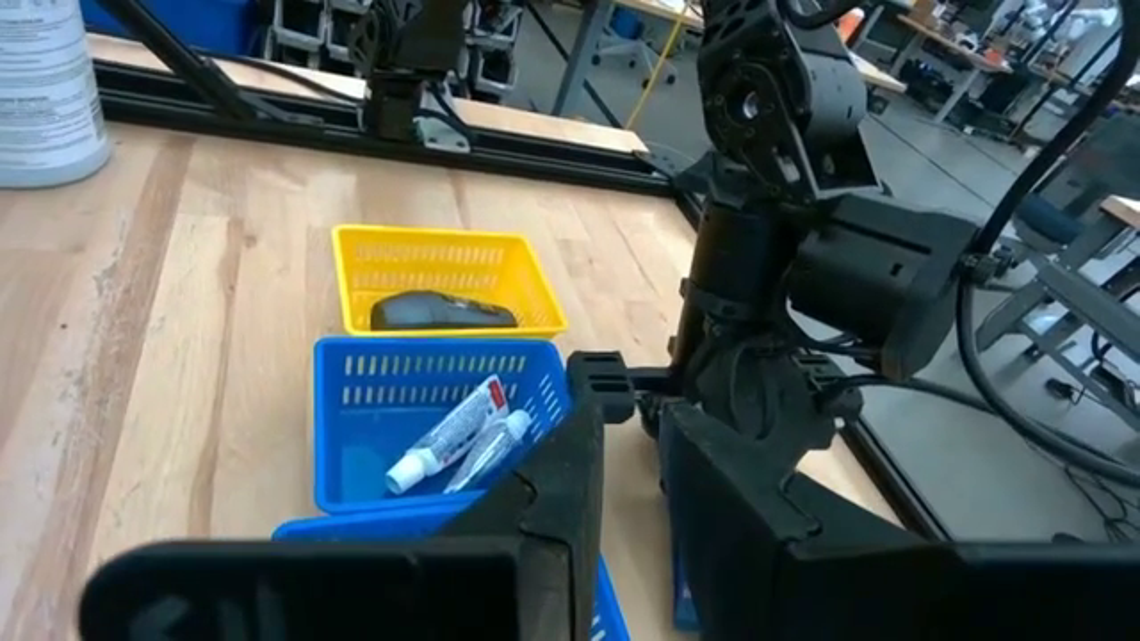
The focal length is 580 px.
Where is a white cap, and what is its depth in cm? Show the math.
Pixel: (405, 474)
Endpoints: (389, 490), (421, 459)
Size in pixels = sqrt((421 - 389)^2 + (490 - 459)^2) = 45 px
Physical size: about 2.4 cm
Depth = focal length * physical size / size in pixels = 580 * 2.4 / 45 = 30.9 cm
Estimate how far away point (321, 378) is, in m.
0.317
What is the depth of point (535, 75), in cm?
323.0
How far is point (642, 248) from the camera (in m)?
0.646
